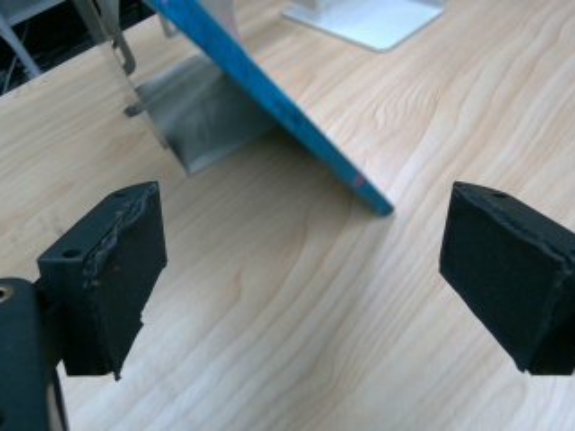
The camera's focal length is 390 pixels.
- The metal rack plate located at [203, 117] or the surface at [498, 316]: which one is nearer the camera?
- the surface at [498, 316]
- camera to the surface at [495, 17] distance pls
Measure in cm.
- 34.4 centimeters
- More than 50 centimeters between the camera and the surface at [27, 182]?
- no
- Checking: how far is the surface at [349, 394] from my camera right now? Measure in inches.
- 6.8 inches
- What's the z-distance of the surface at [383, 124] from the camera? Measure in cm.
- 27.6 centimeters
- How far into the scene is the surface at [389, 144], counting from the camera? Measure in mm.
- 264 millimeters
